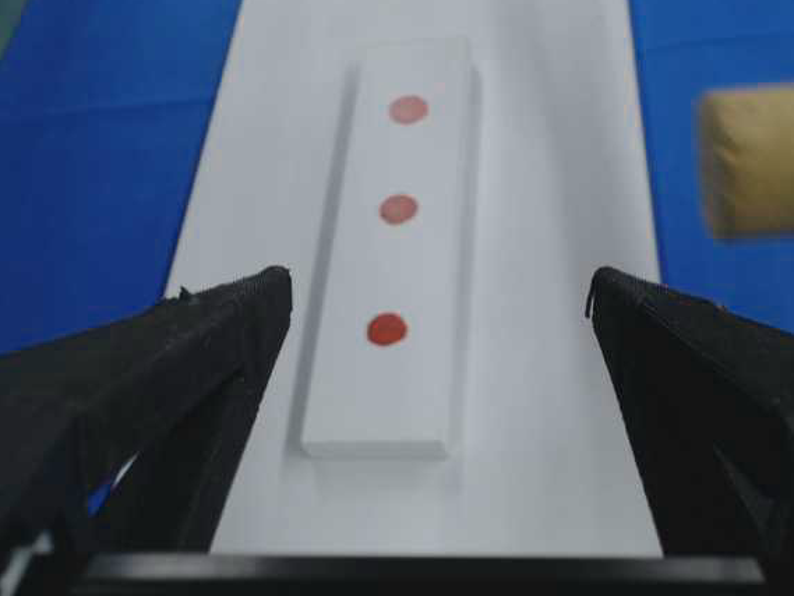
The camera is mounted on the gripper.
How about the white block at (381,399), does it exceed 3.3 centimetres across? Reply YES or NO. YES.
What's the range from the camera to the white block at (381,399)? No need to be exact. Estimated at 0.35 metres.
